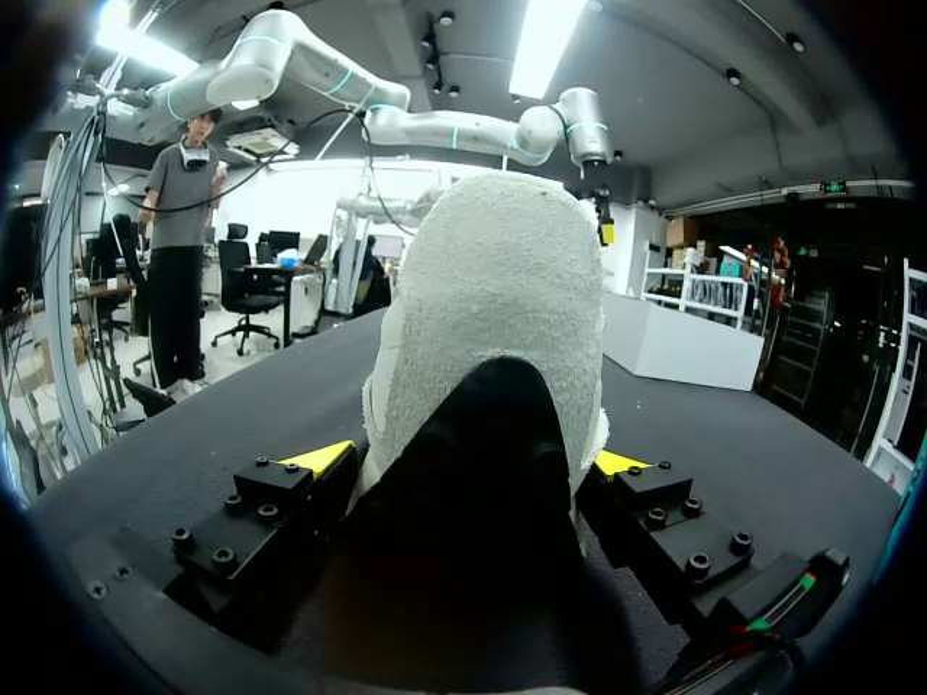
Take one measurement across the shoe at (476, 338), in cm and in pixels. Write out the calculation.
Physical size ≈ 5.7 cm
Edges: (381, 341), (601, 335)
Size in pixels = √((601 - 381)² + (341 - 335)²) = 220 px
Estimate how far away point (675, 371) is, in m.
0.36
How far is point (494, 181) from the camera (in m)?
0.07
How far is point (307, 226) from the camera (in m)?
4.42
